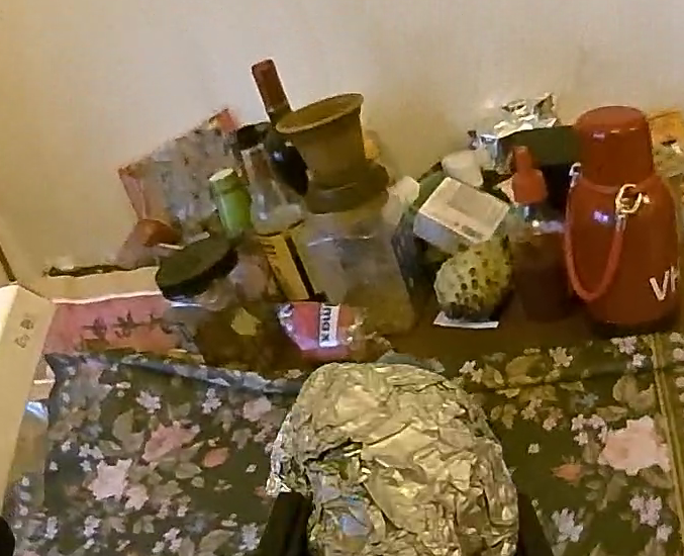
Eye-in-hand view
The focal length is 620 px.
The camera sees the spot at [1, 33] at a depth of 87.9 centimeters.
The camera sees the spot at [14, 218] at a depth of 110.0 centimeters.
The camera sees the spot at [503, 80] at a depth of 76.2 centimeters.
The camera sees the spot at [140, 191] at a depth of 96.1 centimeters.
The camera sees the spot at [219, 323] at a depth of 64.9 centimeters.
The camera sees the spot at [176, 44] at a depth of 83.9 centimeters.
